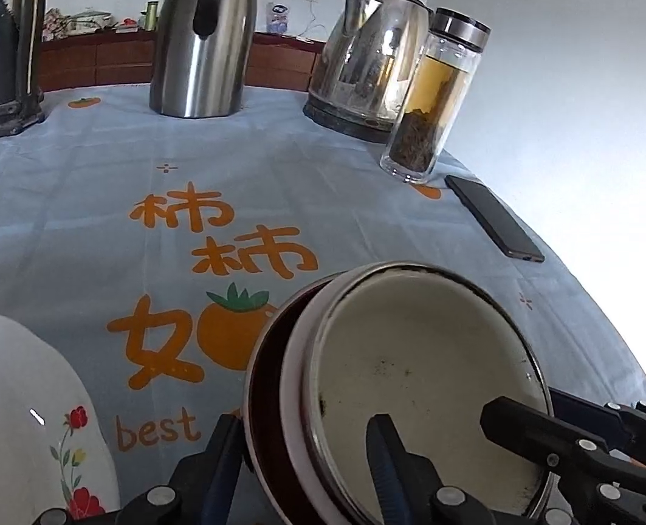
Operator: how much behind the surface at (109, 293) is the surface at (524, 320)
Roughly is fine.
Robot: 4 inches.
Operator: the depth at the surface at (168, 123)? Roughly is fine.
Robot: 16 inches.
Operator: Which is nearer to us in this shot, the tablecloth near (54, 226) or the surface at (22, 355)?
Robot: The surface at (22, 355).
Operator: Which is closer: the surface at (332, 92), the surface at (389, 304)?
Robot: The surface at (389, 304).
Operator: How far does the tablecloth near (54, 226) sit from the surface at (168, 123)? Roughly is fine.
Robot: 9 inches.
